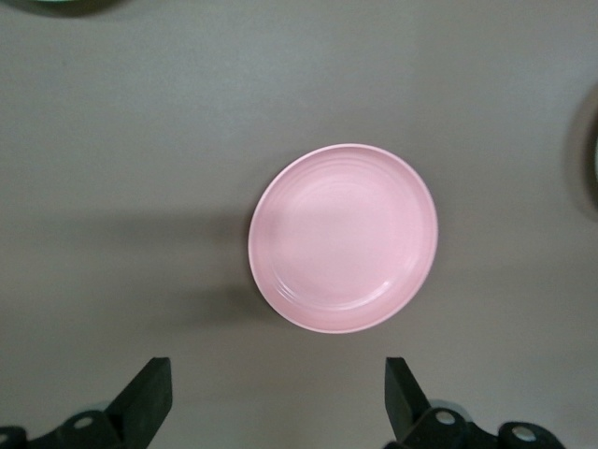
how far is it pixel (x=498, y=223) to pixel (x=398, y=381)
[metres] -> 0.363 meters
Tell me how far into the scene pixel (x=271, y=423) sits, measured from the camera. [metres] -> 0.425 meters
how far away is pixel (x=479, y=233) from the camera in this shot
[metres] -> 0.423 meters
Taking pixel (x=398, y=381) as the reference, how far behind it is pixel (x=481, y=256) in depth? [metres] -> 0.304 meters
Which of pixel (x=470, y=310) and pixel (x=321, y=179) is at the front, depth-wise? -> pixel (x=321, y=179)
Find the depth of pixel (x=498, y=223). [metres] -> 0.425 meters
Length of the straight line joining pixel (x=470, y=310) and pixel (x=271, y=423)? [metres] -> 0.277 meters
From pixel (x=481, y=256), how far is pixel (x=479, y=233)? [metres] -> 0.030 meters
